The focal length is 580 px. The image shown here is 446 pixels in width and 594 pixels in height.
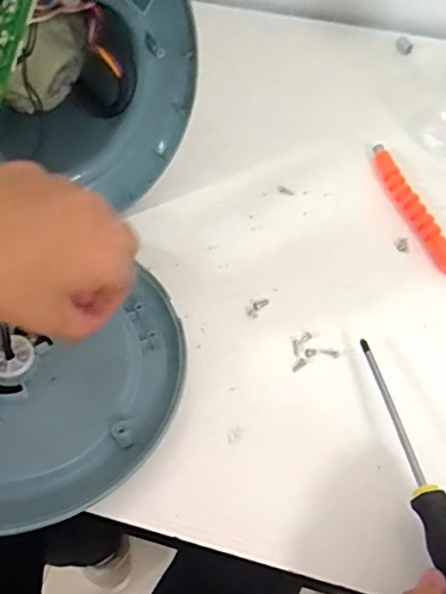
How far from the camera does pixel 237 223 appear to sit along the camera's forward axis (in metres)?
0.520

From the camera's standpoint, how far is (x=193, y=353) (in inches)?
17.48

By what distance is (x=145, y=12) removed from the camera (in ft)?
1.482

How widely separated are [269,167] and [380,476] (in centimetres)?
30.2

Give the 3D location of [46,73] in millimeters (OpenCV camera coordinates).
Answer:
(-139, -171, 493)

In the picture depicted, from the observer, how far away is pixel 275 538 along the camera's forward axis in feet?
1.178

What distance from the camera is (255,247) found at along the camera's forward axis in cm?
50.5

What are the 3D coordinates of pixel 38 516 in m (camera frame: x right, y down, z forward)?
(-0.117, 0.140, 0.348)

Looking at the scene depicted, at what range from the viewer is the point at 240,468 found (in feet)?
1.274

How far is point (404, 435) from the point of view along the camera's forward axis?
397 mm

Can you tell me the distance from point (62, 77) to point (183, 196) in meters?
0.135

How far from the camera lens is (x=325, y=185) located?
548mm

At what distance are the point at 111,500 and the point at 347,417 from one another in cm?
17.6

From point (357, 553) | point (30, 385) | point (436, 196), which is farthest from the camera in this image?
point (436, 196)

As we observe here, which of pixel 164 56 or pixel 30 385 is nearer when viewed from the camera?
pixel 30 385

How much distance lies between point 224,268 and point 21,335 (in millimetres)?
171

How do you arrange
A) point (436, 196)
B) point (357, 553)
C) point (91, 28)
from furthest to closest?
point (436, 196), point (91, 28), point (357, 553)

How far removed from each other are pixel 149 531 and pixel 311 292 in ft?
0.745

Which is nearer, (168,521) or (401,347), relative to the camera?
(168,521)

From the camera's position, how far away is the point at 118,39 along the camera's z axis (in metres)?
0.467

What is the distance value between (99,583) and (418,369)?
0.748 metres

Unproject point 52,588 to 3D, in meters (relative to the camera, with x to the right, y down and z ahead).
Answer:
(-0.300, 0.511, 0.943)

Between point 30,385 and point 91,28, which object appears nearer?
point 30,385
